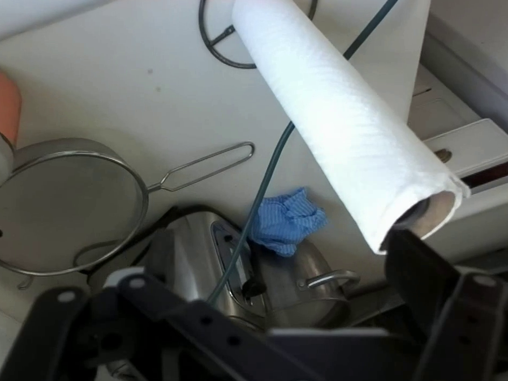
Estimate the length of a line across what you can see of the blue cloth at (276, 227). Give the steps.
True size: about 11.0 cm
Edge pixels: (259, 245), (307, 198)
Size in pixels = sqrt((307 - 259)^2 + (245 - 198)^2) = 67 px
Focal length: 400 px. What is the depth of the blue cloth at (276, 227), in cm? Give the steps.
Distance from the camera = focal length * true size / size in pixels = 400 * 11.0 / 67 = 65.7 cm
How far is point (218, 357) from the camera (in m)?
0.080
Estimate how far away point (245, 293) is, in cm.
55.9
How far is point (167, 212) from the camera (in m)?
0.589
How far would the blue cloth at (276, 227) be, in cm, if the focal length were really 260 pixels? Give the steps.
Distance from the camera = focal length * true size / size in pixels = 260 * 11.0 / 67 = 42.7 cm
